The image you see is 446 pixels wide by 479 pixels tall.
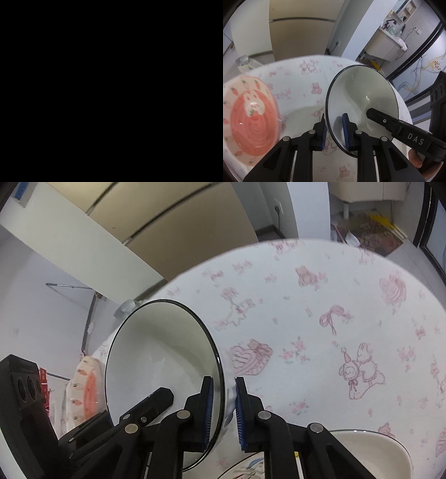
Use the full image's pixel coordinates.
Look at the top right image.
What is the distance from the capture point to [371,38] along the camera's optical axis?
2.716 feet

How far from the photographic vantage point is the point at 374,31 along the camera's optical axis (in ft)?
2.217

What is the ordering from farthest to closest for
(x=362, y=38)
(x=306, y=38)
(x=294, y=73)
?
(x=362, y=38)
(x=306, y=38)
(x=294, y=73)

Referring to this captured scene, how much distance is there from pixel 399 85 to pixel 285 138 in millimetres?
1945

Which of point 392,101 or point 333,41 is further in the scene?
point 333,41

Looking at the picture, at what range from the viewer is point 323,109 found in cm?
17.8

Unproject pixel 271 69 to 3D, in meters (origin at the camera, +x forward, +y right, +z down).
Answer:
(0.174, -0.165, -0.064)

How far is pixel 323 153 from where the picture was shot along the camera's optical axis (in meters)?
0.137

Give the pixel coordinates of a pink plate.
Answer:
(251, 123)

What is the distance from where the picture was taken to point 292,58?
720mm

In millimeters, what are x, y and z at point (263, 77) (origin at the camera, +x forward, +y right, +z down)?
(157, -177, -40)

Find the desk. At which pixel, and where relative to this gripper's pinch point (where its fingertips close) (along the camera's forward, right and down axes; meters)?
(300,86), offset (0.053, -0.074, -0.049)

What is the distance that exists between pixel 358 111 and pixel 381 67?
1985 millimetres

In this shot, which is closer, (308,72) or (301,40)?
(308,72)

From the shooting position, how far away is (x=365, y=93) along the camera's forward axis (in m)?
0.143

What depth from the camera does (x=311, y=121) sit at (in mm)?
158

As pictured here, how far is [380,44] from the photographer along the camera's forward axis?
853 millimetres

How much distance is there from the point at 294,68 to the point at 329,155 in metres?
0.217

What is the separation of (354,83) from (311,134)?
0.095 metres
